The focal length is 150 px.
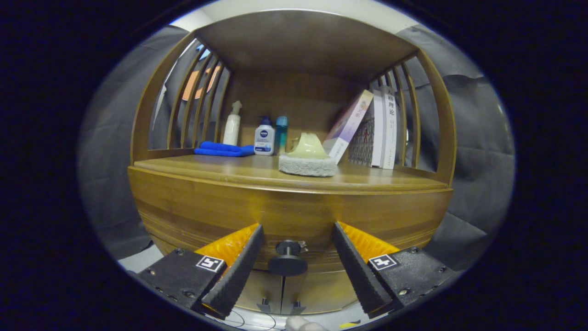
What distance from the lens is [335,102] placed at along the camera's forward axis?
459 millimetres

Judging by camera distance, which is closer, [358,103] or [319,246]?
[319,246]

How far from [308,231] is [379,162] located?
0.286 meters

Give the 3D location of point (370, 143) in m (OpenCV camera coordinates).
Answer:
(0.183, -0.070, 0.340)

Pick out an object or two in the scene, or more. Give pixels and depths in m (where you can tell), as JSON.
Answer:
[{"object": "folded blue cloth", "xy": [223, 149], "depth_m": 0.332}, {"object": "white spray bottle", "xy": [232, 124], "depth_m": 0.409}, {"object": "tabletop", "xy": [220, 168]}, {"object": "bottle marked NIVEA", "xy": [265, 137], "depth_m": 0.426}, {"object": "drawer", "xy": [294, 216], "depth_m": 0.136}, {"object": "pale scrubber", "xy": [307, 159], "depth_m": 0.166}]

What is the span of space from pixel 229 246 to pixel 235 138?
1.317 ft

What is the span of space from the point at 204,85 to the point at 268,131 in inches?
10.42

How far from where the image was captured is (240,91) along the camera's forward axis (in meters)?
0.432

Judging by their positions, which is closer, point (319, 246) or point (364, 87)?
point (319, 246)

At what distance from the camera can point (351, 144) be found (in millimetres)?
470

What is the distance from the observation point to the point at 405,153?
0.284 m

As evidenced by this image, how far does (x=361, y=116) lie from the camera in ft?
1.013

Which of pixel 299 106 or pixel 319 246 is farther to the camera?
pixel 299 106

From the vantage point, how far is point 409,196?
14.0 centimetres

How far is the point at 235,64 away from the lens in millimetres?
354

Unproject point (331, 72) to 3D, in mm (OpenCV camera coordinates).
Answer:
(120, -390, 411)

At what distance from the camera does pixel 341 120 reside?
15.16 inches

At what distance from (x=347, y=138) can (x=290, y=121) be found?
0.741ft
